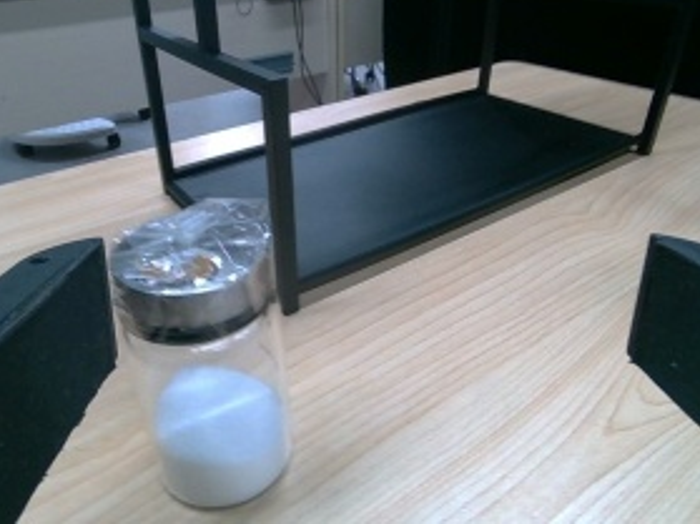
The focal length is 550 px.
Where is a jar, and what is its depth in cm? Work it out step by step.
Pixel: (176, 334)
Edge pixels: (135, 363), (279, 346)
Span in pixels = √((279 − 135)² + (363 − 346)²) = 145 px
Physical span ≈ 5.6 cm
Depth = focal length × physical span / span in pixels = 550 × 5.6 / 145 = 21.2 cm
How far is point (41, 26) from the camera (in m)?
1.48
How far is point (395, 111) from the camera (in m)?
0.66
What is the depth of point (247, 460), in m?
0.23
